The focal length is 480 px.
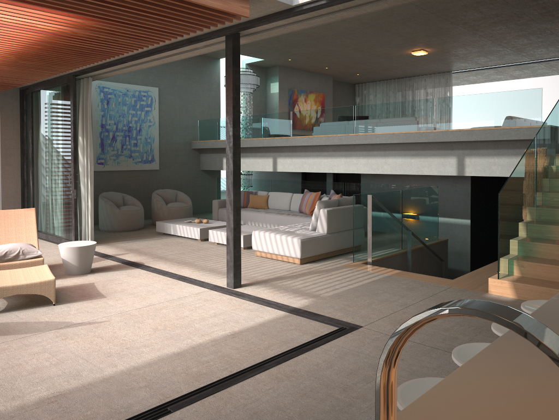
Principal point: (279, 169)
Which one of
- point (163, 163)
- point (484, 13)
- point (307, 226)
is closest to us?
point (307, 226)

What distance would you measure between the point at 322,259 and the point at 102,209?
516 cm

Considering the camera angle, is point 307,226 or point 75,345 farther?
point 307,226

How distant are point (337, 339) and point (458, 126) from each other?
5.23 meters

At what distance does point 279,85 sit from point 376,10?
9.95m

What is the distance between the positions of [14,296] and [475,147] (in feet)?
22.8

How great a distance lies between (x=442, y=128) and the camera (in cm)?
826

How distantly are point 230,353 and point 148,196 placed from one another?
872 centimetres

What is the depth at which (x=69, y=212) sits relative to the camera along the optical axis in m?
8.32

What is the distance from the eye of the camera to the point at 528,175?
5958 millimetres

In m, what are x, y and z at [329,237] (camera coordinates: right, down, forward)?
(0.75, 1.02, 7.20)

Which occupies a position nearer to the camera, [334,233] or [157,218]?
[334,233]

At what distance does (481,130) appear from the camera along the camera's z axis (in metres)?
7.61

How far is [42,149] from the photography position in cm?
907

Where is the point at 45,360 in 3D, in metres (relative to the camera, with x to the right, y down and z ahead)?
(-1.78, 1.44, 3.66)

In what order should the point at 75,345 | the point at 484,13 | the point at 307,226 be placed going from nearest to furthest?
1. the point at 75,345
2. the point at 307,226
3. the point at 484,13

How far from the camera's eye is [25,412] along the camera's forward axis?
2.91 m

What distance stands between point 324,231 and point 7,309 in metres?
4.16

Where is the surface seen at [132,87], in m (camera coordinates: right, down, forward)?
(-3.52, -1.97, 11.59)

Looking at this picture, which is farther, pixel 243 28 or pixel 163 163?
pixel 163 163

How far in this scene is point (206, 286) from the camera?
5702 mm

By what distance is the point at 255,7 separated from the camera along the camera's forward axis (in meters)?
4.64

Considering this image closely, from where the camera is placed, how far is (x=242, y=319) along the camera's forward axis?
458cm
